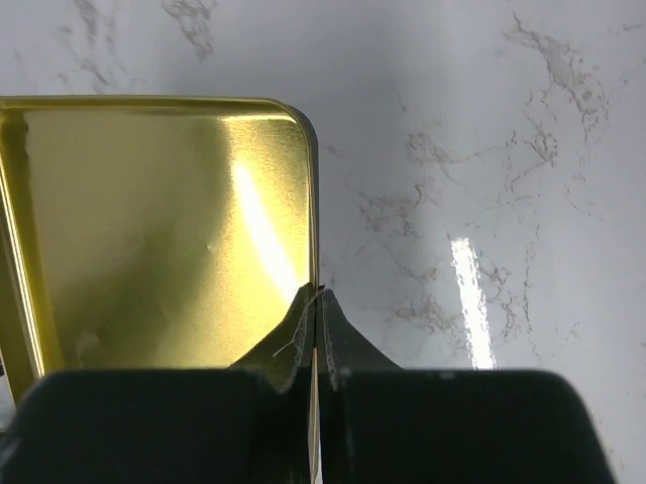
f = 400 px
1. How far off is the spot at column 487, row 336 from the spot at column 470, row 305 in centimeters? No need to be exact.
roughly 2 cm
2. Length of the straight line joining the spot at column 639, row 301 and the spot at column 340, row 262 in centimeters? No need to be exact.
roughly 17 cm
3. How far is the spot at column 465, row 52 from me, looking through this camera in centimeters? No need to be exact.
roughly 22 cm
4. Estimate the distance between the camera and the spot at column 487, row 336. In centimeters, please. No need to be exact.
roughly 24 cm
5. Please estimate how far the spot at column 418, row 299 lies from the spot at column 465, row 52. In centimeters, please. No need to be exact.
roughly 15 cm
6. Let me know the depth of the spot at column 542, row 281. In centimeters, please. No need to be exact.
roughly 23 cm
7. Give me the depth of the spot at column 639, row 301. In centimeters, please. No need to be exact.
roughly 22 cm
